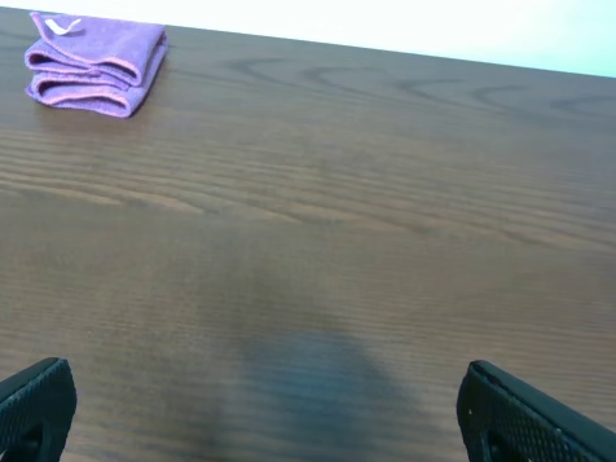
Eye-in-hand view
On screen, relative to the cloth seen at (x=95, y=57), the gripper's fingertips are lower.
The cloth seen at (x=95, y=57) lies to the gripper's left.
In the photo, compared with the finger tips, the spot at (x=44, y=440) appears lower.
